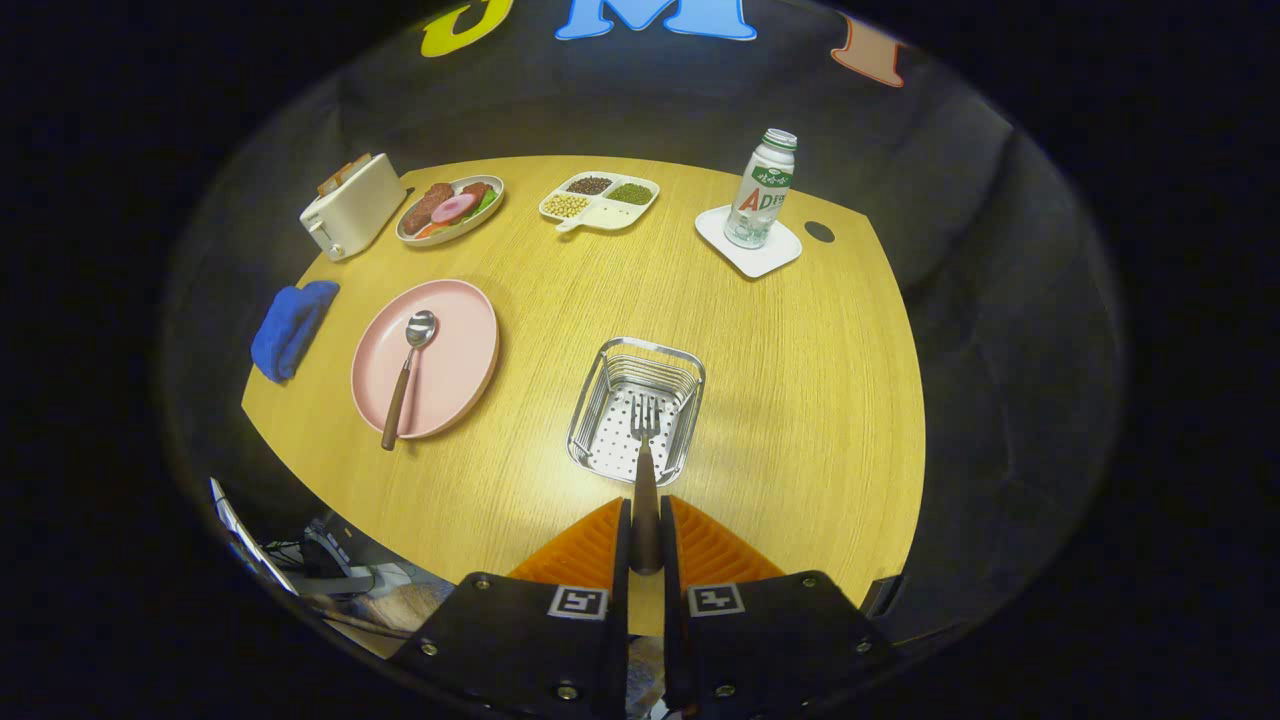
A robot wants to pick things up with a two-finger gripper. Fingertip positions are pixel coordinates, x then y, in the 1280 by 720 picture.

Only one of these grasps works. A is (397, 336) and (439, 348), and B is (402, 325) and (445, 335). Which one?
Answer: B

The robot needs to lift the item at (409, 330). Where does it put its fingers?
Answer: [[400, 348], [443, 309]]

